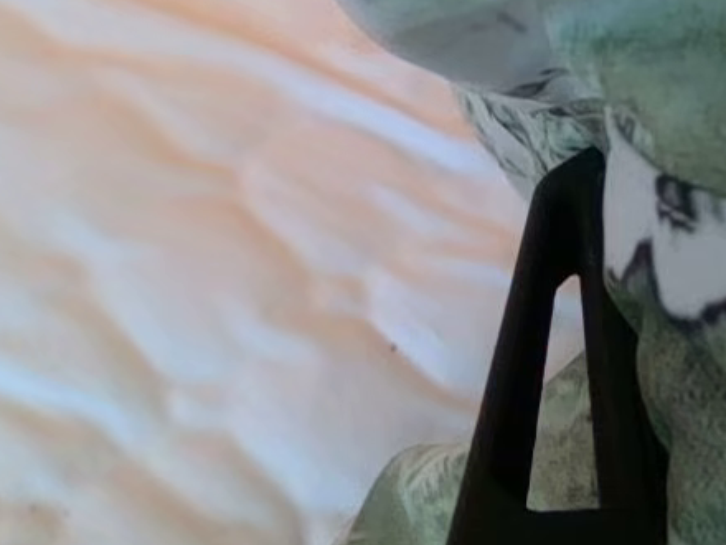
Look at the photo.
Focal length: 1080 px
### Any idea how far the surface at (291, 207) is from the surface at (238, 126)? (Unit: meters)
0.040 m

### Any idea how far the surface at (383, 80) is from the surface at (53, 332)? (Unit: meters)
0.159 m

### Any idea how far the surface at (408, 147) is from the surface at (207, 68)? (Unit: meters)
0.084 m

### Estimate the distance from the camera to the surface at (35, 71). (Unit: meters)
0.422 m

